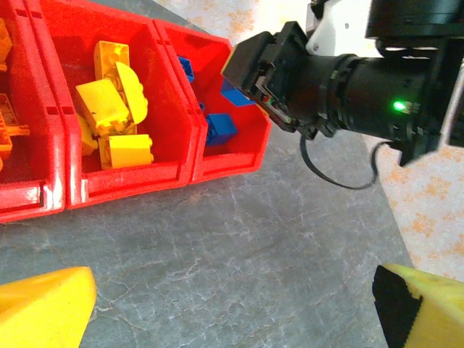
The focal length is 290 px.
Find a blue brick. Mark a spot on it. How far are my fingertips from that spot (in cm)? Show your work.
Where the fingertips would meet: at (232, 280), depth ≈ 9.4 cm
Blue brick: at (221, 127), depth ≈ 37.2 cm
Forward = object depth - fingertip depth = 37.2 - 9.4 = 27.8 cm
Right of the fingertips ≈ -1.0 cm
Down from the fingertips ≈ -9.6 cm
Distance = sqrt(forward^2 + right^2 + down^2) = sqrt(27.8^2 + (-1.0)^2 + (-9.6)^2) = 29.4 cm
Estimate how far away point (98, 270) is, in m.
0.242
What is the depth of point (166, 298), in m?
0.266
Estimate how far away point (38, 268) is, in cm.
21.7
